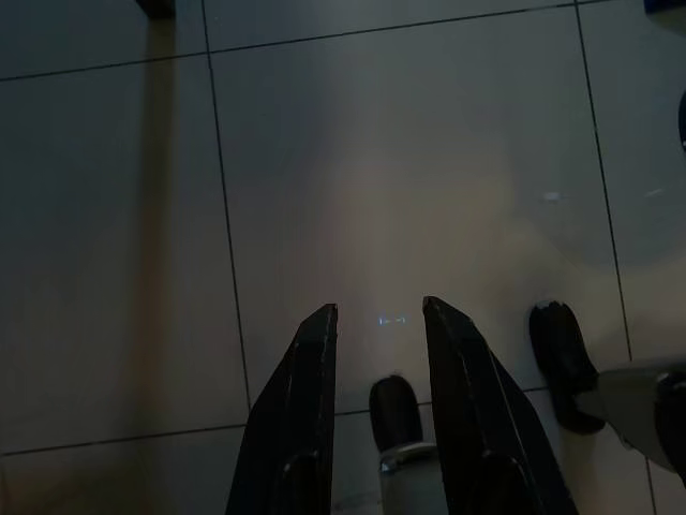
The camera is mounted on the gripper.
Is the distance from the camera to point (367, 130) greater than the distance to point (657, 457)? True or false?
true
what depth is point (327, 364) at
around 85 mm
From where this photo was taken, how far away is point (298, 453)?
around 67 mm
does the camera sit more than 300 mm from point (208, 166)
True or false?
true
